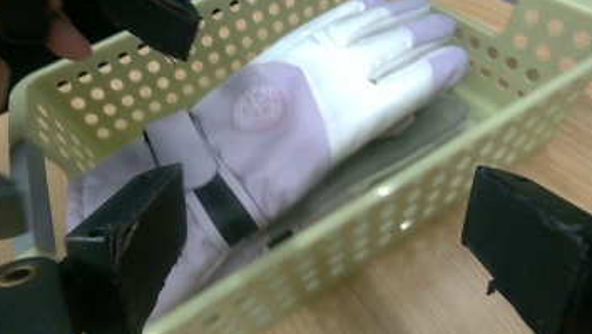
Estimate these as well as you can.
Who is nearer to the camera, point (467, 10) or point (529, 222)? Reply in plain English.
Should be point (529, 222).
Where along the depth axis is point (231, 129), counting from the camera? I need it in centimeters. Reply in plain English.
The depth is 19.3 cm.
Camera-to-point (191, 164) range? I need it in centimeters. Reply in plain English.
Point (191, 164) sits about 18.2 cm away.
